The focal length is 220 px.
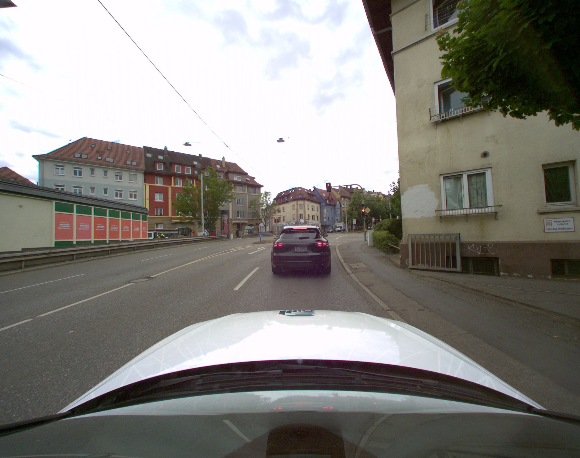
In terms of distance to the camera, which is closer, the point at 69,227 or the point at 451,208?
the point at 451,208

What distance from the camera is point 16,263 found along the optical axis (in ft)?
29.4

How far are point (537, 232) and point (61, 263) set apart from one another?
18.3 metres

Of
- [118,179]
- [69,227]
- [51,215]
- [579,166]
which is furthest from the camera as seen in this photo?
[118,179]

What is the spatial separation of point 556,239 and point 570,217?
59 centimetres

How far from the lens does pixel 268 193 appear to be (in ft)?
173

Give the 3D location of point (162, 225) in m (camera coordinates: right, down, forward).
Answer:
(-27.68, -0.44, 45.74)

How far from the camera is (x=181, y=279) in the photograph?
6692 mm

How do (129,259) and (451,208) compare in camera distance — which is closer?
(451,208)

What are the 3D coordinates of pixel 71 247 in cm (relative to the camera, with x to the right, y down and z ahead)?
(-1149, 102, 1122)

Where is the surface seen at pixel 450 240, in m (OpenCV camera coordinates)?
(4.75, 0.40, 6.58)

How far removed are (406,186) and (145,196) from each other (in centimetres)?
5036

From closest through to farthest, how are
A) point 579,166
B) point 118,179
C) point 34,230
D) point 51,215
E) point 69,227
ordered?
point 579,166, point 34,230, point 51,215, point 69,227, point 118,179

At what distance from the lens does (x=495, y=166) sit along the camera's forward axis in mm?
6100

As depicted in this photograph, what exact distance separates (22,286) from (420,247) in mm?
12199

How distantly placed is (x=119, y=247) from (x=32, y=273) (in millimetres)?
5598

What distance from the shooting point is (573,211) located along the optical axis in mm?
5284

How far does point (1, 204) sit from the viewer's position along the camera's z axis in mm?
9900

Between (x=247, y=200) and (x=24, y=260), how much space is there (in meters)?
49.2

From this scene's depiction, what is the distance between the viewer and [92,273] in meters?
8.20

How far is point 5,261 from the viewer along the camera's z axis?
8.52m

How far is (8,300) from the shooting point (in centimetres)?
500

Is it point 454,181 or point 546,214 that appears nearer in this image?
point 546,214
